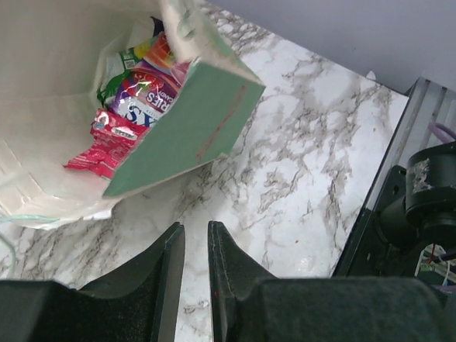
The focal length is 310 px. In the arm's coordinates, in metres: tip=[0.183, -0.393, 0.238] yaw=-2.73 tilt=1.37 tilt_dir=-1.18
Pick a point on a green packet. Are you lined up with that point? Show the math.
Green packet: pixel (120, 62)
Spot straight below the gripper: (188, 300)
Offset right in the image ≈ -0.080 m
Offset up in the image ≈ 0.217 m
Image right, in the arm's axes = (cos(yaw), sin(yaw)) = (cos(-2.73), sin(-2.73)) = (-0.916, -0.400)
Image up, in the arm's axes = (-sin(yaw), cos(yaw)) = (0.400, -0.916)
Move = offset right * image right + offset up * image up = -0.080 * (-0.916, -0.400) + 0.217 * (0.400, -0.916) = (0.160, -0.167) m
New position = tip + move = (0.183, -0.393) + (0.160, -0.167) = (0.343, -0.560) m
Length of the move = sqrt(0.160^2 + (-0.167)^2) = 0.231 m
Lined up (within 0.02 m)? 0.231 >= 0.02, so no
